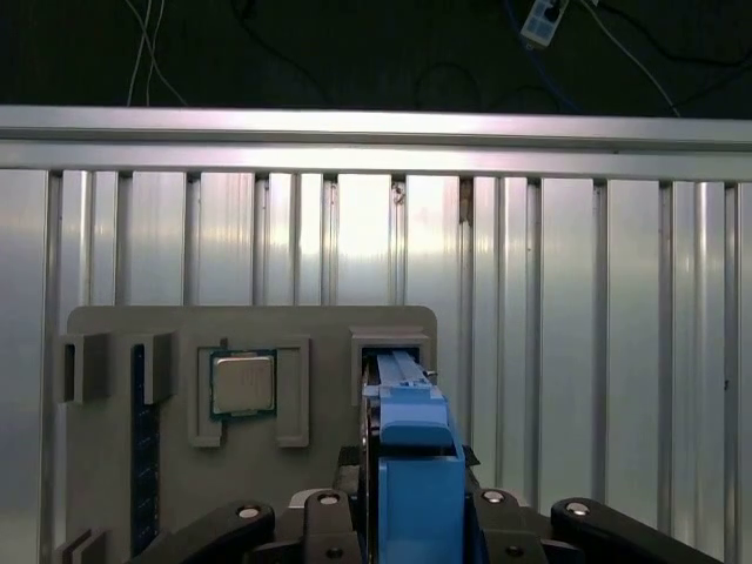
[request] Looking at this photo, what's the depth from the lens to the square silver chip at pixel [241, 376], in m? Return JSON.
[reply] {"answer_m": 0.251}
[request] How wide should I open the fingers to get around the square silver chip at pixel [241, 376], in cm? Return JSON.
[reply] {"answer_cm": 3.1}
